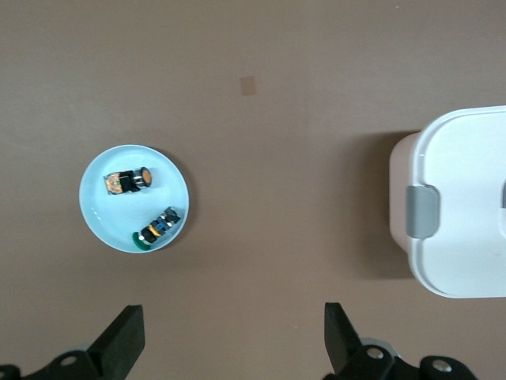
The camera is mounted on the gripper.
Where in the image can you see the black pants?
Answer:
I can't see the black pants here.
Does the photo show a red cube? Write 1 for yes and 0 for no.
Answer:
0
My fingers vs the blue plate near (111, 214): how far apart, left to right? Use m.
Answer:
left by 0.244 meters
